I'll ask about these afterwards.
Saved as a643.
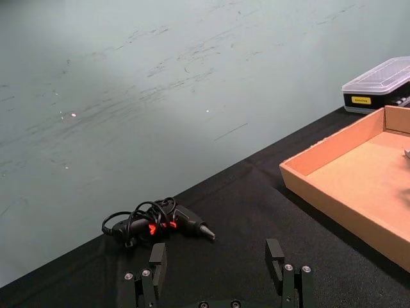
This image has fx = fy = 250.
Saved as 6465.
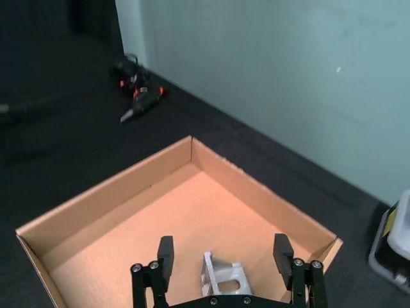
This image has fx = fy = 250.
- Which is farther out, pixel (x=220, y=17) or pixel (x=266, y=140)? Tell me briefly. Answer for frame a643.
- Pixel (x=266, y=140) is further.
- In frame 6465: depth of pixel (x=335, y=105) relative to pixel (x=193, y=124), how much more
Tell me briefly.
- It's 0.159 m deeper.
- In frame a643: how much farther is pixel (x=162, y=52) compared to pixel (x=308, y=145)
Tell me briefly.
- It's 0.193 m farther away.
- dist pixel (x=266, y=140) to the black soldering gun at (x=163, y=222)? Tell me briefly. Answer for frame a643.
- Best guess: 0.536 m.
